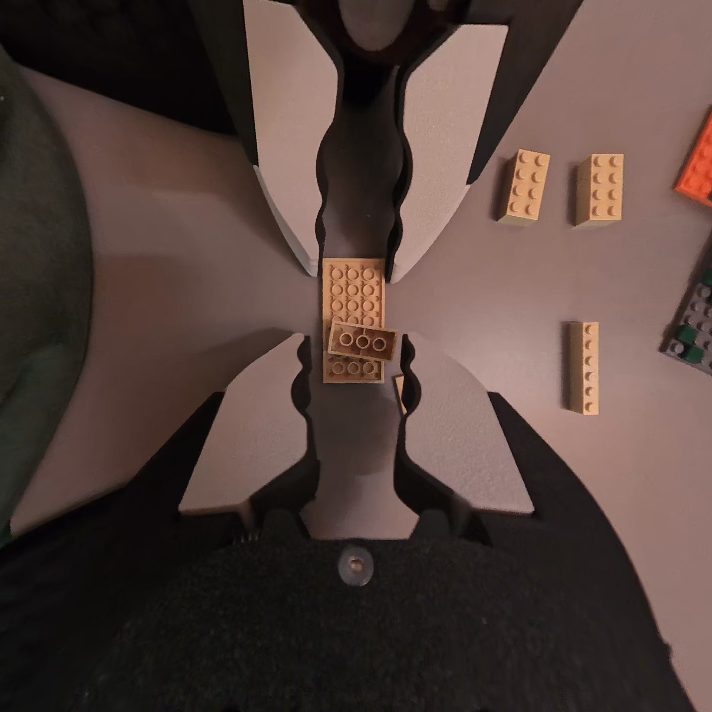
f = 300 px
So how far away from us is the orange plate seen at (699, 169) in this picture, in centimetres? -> 15.4 centimetres
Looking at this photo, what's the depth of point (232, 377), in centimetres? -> 16.0 centimetres
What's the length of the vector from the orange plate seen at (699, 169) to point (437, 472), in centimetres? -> 21.8 centimetres
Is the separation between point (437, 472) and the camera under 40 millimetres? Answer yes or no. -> No
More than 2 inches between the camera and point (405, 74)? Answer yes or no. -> Yes
